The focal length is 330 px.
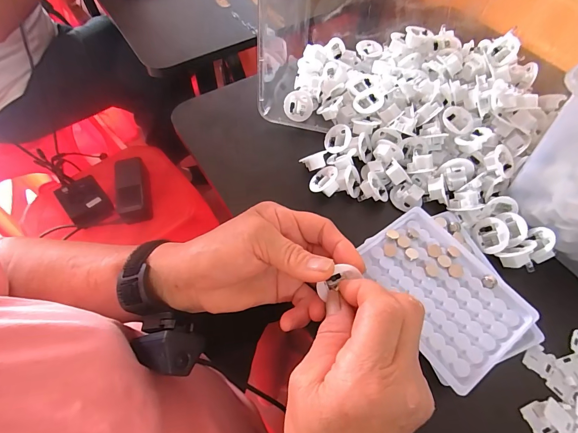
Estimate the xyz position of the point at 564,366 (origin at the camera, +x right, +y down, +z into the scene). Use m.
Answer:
(0.215, 0.117, 0.255)

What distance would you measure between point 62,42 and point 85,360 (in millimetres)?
803

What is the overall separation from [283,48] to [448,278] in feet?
1.11

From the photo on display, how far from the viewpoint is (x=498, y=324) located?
0.26m

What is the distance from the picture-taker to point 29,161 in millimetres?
761

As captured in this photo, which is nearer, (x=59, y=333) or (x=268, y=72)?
(x=59, y=333)

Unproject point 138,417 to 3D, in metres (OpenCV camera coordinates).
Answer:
(-0.093, 0.125, 0.201)

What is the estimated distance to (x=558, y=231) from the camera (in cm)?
29.4

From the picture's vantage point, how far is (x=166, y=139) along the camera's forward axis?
0.94 metres

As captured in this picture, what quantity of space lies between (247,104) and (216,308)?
0.27 m

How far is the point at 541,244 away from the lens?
0.950 ft

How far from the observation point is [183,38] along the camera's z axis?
635 mm

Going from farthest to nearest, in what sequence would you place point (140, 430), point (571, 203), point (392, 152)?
1. point (392, 152)
2. point (571, 203)
3. point (140, 430)

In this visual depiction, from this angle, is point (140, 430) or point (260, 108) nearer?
point (140, 430)

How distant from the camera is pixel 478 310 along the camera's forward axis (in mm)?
265

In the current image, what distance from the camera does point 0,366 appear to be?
16.7cm

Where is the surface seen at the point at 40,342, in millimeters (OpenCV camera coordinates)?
(-145, 73, 189)

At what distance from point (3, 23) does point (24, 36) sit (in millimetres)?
80

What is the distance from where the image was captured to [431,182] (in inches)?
13.05

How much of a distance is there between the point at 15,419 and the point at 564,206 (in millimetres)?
402

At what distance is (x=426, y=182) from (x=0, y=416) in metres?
0.35

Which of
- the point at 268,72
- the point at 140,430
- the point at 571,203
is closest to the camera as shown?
the point at 140,430

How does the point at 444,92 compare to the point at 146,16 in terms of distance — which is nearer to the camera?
the point at 444,92
